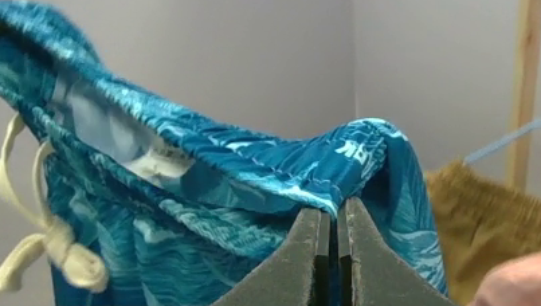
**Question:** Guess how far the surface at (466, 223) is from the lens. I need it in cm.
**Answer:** Approximately 50.8cm.

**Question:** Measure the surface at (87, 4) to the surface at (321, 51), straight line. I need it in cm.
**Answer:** roughly 42.5cm

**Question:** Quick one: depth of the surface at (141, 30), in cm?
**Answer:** Maybe 87.3cm.

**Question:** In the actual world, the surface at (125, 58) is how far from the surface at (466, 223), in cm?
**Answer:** roughly 56.6cm

